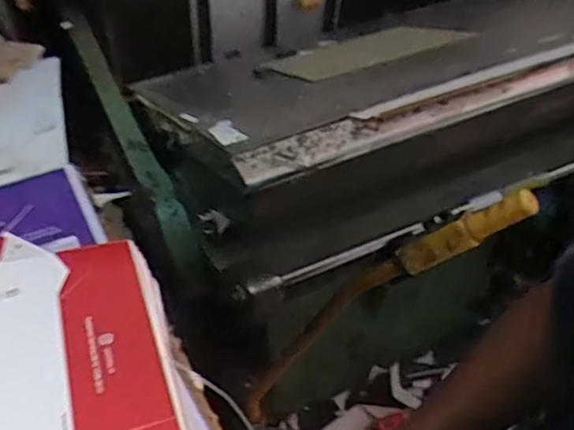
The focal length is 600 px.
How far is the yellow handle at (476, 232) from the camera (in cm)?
72.7
